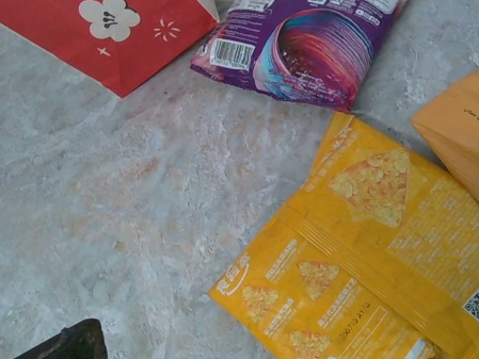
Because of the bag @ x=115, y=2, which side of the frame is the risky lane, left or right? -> left
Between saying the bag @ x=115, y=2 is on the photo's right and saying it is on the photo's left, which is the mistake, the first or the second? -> the first
